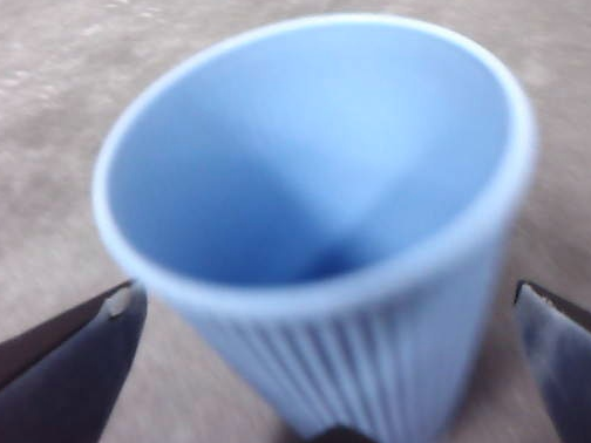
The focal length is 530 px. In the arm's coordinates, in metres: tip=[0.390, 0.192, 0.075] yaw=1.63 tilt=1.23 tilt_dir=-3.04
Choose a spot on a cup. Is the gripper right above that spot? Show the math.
Cup: pixel (335, 263)
Spot straight below the gripper: (351, 398)
Offset right in the image ≈ 0.000 m
Offset up in the image ≈ 0.020 m
Image right, in the arm's axes = (cos(yaw), sin(yaw)) = (cos(1.63), sin(1.63)) = (-0.059, 0.998)
Image up, in the arm's axes = (-sin(yaw), cos(yaw)) = (-0.998, -0.059)
Move = offset right × image right + offset up × image up = 0.000 × (-0.059, 0.998) + 0.020 × (-0.998, -0.059) = (-0.020, -0.001) m
Target = tip + move = (0.390, 0.192) + (-0.020, -0.001) = (0.370, 0.191) m
Length of the move = √((-0.020)² + (-0.001)²) = 0.02002 m
Lined up (within 0.02 m)? 0.02002 ≥ 0.02, so no
